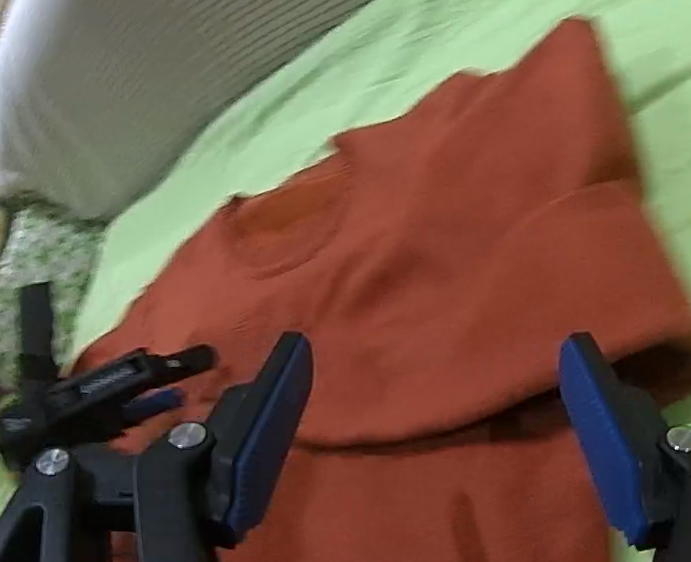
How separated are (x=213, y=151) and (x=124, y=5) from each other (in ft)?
0.613

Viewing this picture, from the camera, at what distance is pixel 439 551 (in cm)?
15.8

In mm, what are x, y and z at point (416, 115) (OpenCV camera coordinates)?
(42, -100, 283)

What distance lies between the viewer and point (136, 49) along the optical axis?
441 mm

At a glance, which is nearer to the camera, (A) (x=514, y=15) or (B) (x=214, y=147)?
(A) (x=514, y=15)

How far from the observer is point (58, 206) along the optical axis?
0.695m

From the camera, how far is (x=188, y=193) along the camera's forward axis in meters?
0.525

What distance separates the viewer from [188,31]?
42.1cm

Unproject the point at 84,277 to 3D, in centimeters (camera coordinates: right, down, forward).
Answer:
(-41.0, 0.7, 68.4)

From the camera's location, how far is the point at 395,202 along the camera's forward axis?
0.891ft

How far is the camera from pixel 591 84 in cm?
17.5

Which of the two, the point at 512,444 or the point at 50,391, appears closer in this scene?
the point at 512,444

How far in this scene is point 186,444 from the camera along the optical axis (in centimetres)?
8.1

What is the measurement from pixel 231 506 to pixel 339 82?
0.380m

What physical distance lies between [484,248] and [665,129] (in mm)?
95

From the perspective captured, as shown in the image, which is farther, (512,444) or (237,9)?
(237,9)

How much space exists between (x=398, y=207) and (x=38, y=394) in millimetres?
239

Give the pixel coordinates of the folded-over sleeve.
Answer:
(567,200)
